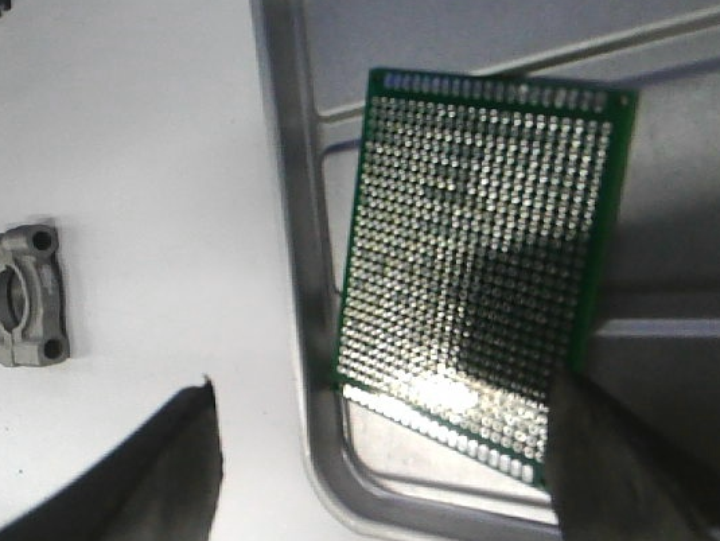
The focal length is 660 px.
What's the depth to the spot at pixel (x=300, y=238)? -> Roughly 16.4 cm from the viewpoint.
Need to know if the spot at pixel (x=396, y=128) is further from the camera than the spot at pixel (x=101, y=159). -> Nope.
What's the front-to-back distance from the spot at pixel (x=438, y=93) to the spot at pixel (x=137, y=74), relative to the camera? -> Approximately 7.2 cm.
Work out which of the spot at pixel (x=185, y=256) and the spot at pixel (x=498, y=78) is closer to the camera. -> The spot at pixel (x=498, y=78) is closer to the camera.
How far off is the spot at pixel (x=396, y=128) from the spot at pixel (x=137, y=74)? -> Best guess: 10.6 cm.
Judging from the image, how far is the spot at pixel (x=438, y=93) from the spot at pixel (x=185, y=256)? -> Approximately 10.2 cm.
